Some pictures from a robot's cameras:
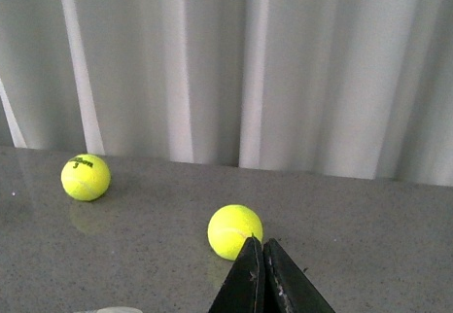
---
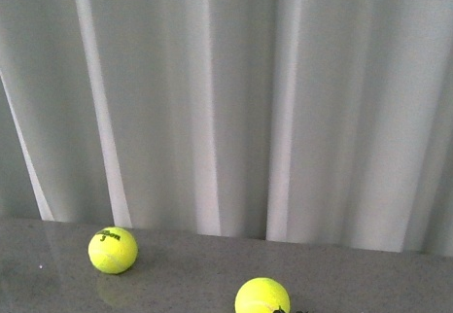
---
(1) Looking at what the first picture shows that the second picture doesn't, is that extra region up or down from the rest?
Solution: Down.
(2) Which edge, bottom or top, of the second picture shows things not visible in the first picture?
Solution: Top.
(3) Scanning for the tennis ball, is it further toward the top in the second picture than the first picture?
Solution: No.
